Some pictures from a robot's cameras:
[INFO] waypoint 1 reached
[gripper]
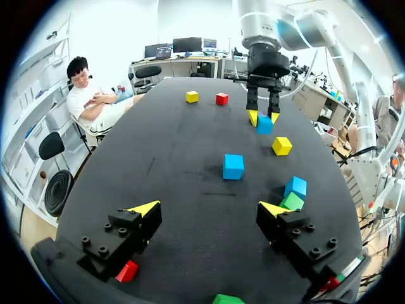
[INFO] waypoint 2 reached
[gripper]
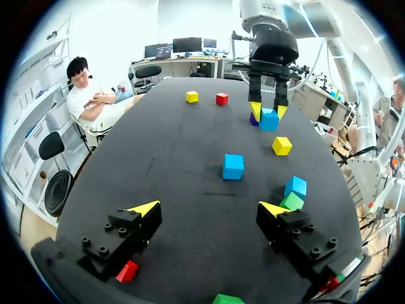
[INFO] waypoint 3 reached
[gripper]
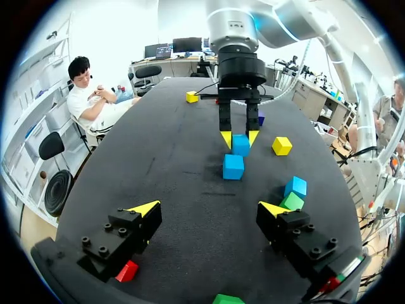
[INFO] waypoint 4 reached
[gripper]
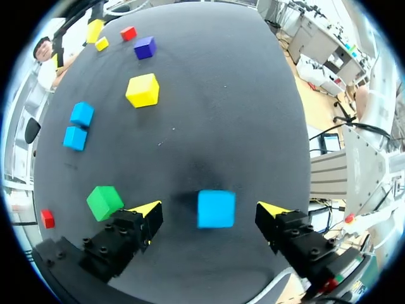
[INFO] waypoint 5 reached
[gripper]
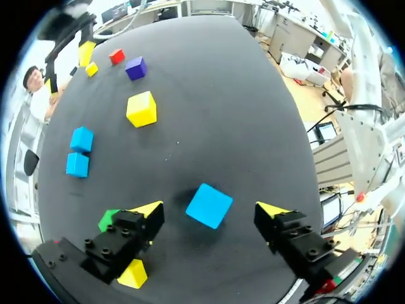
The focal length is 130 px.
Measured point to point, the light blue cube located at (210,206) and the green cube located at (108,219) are 10.8 centimeters apart.
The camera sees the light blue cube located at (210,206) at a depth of 10.3 centimeters.
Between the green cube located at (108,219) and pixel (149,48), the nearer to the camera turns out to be the green cube located at (108,219).
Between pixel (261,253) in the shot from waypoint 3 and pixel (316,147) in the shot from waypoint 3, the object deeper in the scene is pixel (316,147) in the shot from waypoint 3.
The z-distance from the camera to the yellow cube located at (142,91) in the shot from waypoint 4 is 12.3 centimeters.
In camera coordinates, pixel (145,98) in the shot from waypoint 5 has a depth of 13.7 centimeters.
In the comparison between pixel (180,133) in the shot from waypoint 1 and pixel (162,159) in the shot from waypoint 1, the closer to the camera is pixel (162,159) in the shot from waypoint 1.
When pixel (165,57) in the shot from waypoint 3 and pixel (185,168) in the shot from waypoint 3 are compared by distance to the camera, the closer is pixel (185,168) in the shot from waypoint 3.
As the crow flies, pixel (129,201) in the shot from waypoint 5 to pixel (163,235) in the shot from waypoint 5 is 5.8 centimeters.
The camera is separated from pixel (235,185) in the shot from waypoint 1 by 21.5 centimeters.
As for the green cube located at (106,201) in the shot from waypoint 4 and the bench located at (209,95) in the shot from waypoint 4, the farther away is the bench.
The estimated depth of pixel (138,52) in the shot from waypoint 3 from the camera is 199.8 centimeters.
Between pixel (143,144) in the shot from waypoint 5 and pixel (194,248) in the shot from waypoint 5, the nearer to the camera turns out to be pixel (194,248) in the shot from waypoint 5.
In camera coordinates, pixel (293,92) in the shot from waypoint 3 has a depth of 170.0 centimeters.
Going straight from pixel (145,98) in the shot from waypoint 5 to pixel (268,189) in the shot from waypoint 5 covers 17.8 centimeters.
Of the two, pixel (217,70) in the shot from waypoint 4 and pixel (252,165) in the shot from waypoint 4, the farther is pixel (217,70) in the shot from waypoint 4.
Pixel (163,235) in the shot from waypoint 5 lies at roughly 12.1 centimeters from the camera.
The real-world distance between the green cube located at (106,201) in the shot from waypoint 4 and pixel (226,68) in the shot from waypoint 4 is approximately 23.1 centimeters.
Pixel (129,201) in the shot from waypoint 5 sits 13.1 centimeters from the camera.
